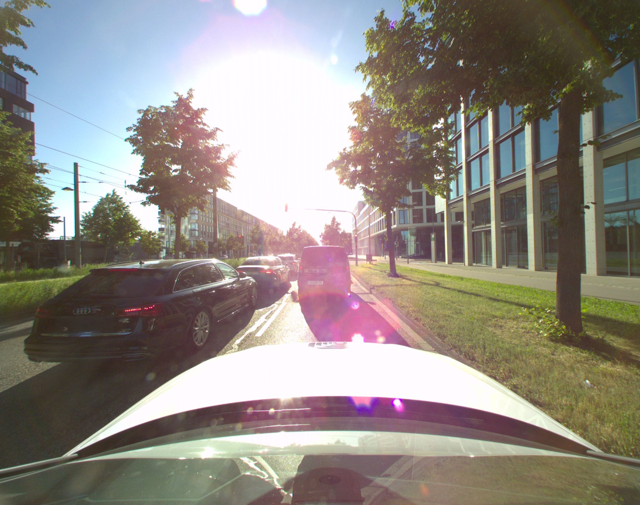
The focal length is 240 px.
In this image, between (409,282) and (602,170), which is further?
(602,170)

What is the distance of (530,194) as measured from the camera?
665 inches

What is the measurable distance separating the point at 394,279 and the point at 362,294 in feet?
11.6

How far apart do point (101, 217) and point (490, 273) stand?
45288mm

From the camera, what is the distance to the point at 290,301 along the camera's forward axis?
24.7 ft

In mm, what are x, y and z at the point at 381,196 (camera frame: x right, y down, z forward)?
(3136, -2964, 13280)

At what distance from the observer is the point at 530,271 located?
1624 centimetres

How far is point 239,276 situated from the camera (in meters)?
5.98

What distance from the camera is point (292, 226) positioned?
69663 millimetres

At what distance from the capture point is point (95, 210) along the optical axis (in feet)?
106

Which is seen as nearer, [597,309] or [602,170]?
[597,309]

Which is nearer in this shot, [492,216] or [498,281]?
[498,281]

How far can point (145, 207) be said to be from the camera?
1305 centimetres

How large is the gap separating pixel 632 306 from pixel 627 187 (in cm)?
1187

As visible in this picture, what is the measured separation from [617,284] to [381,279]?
940 centimetres

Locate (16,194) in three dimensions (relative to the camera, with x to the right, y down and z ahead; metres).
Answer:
(-18.61, -3.38, 14.46)

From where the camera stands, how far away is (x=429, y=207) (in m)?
47.7

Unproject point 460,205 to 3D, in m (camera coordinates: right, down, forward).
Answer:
(15.87, -5.26, 27.87)

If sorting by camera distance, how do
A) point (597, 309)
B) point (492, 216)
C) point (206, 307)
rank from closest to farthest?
1. point (206, 307)
2. point (597, 309)
3. point (492, 216)

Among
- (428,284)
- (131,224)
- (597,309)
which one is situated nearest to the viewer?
(597,309)

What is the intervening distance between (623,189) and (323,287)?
59.0ft

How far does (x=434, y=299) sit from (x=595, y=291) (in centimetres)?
673

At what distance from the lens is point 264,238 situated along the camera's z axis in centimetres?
6950
